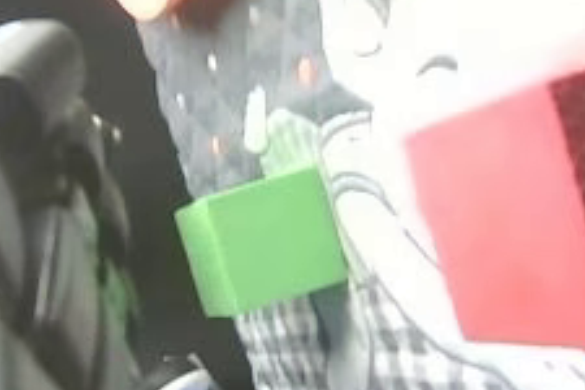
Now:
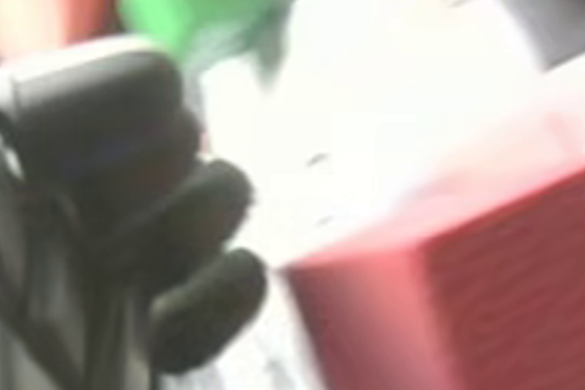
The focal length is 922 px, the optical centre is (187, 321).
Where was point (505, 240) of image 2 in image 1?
out of view
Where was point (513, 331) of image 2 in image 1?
out of view
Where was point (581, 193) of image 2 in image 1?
out of view
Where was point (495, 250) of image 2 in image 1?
out of view
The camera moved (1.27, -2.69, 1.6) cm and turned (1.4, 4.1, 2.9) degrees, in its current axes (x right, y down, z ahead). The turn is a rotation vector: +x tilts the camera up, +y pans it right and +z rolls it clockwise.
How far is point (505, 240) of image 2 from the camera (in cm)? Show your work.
In image 1: out of view, so can't triangulate
Depth by eye ≈ 14.1 cm
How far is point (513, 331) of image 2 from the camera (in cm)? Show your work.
In image 1: out of view, so can't triangulate
Depth by eye ≈ 14.0 cm
